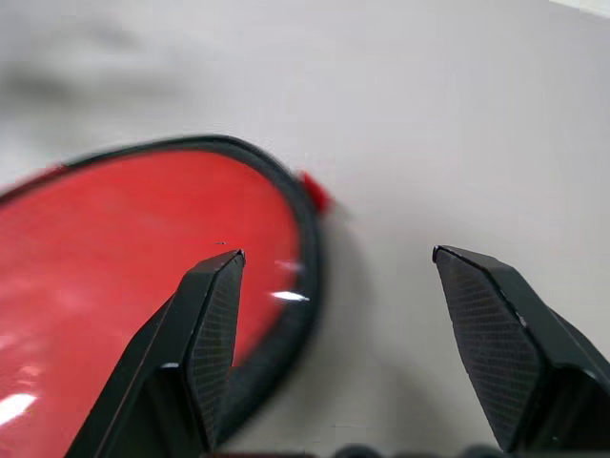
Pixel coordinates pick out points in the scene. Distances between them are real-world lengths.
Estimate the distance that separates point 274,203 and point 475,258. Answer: Best guess: 12.5 centimetres.
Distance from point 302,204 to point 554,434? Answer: Best guess: 15.1 centimetres.
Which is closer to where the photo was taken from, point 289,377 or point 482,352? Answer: It's point 482,352.
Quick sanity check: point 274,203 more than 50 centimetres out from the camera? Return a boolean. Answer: false
